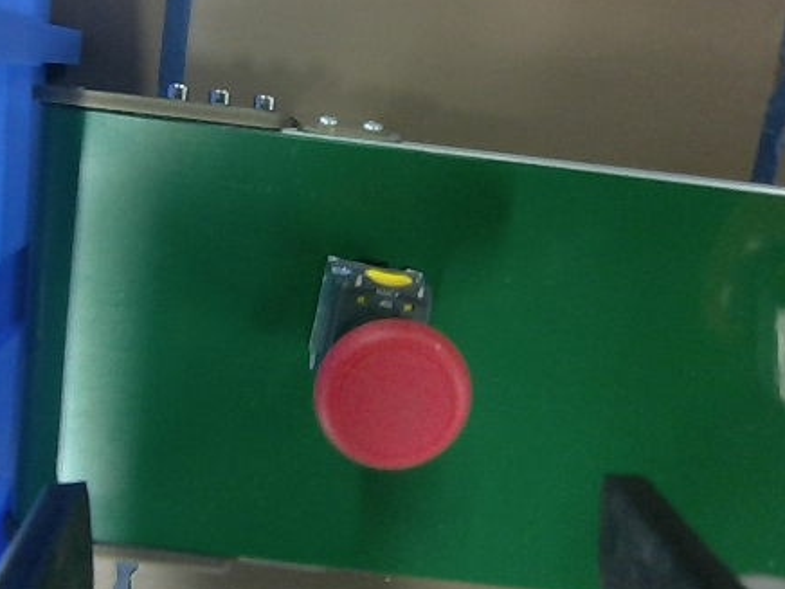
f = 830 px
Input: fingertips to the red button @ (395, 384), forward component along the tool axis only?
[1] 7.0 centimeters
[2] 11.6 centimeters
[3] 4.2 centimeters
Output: [1]
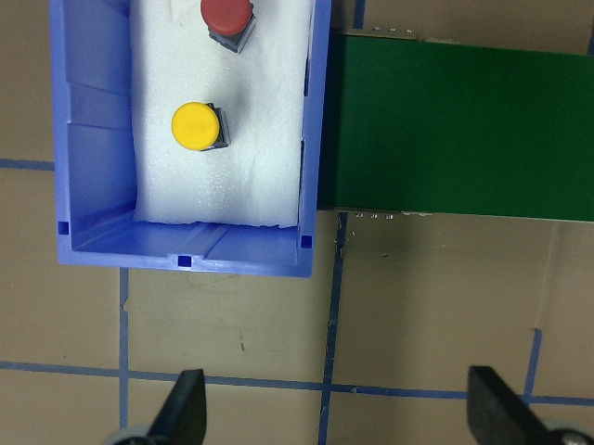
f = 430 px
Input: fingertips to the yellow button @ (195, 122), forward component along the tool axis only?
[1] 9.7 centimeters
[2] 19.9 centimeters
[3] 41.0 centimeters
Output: [2]
